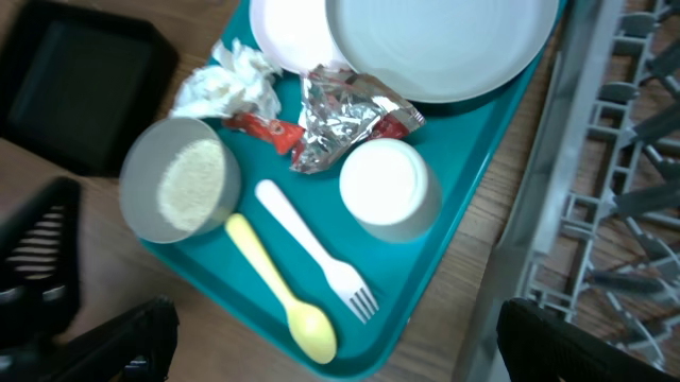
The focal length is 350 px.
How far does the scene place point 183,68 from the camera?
1.342ft

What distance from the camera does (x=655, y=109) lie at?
0.250m

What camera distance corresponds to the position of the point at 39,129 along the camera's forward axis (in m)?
0.470

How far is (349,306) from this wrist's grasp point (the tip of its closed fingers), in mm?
207

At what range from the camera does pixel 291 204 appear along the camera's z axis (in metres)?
0.324

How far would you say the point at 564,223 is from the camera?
0.247 metres

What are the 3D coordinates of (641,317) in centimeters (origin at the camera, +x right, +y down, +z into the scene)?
(20.4, 8.6, 22.9)

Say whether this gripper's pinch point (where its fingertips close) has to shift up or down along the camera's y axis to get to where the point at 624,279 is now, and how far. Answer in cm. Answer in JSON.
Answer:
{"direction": "down", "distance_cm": 2.0}

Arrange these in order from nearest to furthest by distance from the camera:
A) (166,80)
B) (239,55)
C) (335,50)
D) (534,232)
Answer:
(534,232) < (239,55) < (335,50) < (166,80)

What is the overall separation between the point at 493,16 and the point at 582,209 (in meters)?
0.179

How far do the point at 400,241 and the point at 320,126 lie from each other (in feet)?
0.398

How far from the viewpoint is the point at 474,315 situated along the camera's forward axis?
0.258 m

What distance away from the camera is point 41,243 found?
18.2cm

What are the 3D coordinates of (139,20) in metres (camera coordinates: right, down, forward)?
(-0.220, -0.188, 0.380)

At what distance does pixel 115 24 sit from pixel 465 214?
45.5cm

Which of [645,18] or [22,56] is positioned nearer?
[645,18]

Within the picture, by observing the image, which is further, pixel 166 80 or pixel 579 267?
pixel 166 80

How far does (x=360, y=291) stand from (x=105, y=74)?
43.1cm

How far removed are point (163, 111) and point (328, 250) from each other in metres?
0.265

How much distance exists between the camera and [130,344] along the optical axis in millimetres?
74

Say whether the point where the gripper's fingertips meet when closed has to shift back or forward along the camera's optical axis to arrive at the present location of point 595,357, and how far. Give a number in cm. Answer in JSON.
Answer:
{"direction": "back", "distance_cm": 3.3}

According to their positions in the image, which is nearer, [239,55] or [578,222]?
[578,222]

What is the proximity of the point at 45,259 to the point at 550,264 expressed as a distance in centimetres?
32.3

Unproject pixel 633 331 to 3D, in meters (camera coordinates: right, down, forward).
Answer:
(0.194, 0.093, 0.223)

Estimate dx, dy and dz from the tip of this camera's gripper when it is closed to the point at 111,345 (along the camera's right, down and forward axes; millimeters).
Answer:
(-45, -4, -26)

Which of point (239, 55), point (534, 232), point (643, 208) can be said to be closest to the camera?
point (534, 232)

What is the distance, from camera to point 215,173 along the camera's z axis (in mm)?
343
